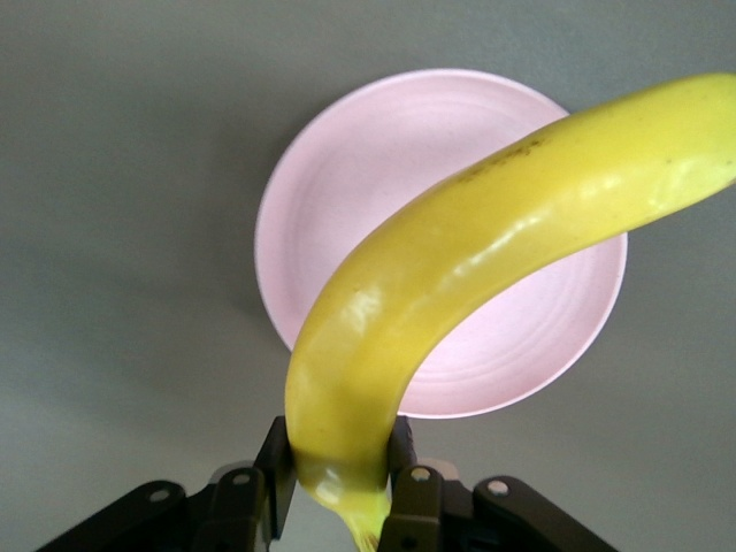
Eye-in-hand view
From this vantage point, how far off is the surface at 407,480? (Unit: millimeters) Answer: 114 mm
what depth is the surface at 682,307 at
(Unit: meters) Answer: 0.259 m
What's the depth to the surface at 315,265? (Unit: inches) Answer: 10.2 in
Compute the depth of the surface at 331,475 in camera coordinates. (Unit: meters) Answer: 0.133 m
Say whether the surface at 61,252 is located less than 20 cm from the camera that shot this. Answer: Nope
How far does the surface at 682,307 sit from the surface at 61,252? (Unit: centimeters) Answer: 38.0 cm
